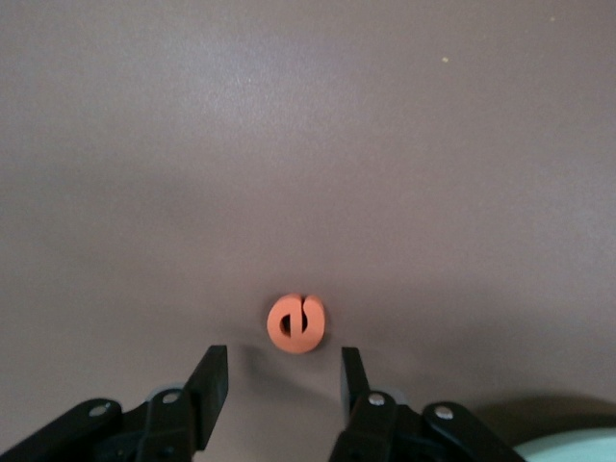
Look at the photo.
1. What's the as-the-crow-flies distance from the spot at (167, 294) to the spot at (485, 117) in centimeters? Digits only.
16.4
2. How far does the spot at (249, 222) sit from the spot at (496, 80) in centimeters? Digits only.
12.4
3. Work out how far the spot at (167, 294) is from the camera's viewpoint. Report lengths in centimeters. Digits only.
17.7
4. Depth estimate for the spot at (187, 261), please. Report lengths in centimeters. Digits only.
17.5
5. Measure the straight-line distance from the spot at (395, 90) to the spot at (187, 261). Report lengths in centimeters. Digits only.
12.2
